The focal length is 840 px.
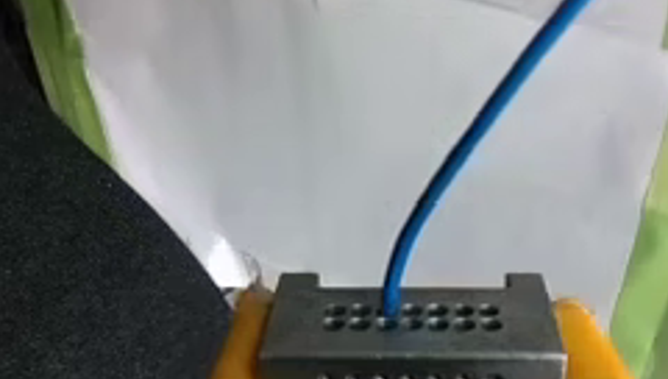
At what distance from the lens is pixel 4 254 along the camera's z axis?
1.847ft

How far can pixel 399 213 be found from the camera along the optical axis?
49.8 cm

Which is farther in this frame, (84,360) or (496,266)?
(84,360)

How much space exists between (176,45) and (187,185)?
113 mm

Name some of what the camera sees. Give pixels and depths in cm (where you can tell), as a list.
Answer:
- paper [363,82]: 45.6 cm
- connector [413,335]
- cable [519,71]

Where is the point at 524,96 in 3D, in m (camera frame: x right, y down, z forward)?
(0.092, -0.045, 0.401)

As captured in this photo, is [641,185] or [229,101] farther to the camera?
[229,101]

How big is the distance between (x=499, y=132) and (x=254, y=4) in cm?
15.5

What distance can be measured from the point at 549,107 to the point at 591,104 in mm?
21

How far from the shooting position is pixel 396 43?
429 millimetres

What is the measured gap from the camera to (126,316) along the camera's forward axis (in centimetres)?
60.0

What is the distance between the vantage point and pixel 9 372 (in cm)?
54.2

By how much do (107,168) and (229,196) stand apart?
105 mm

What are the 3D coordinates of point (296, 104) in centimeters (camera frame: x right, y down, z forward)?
(-2.2, -5.0, 49.4)

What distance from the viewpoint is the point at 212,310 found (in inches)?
25.51

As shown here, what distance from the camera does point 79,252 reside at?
594 mm

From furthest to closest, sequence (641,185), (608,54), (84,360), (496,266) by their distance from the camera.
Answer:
(84,360)
(496,266)
(641,185)
(608,54)

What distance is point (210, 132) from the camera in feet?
1.81
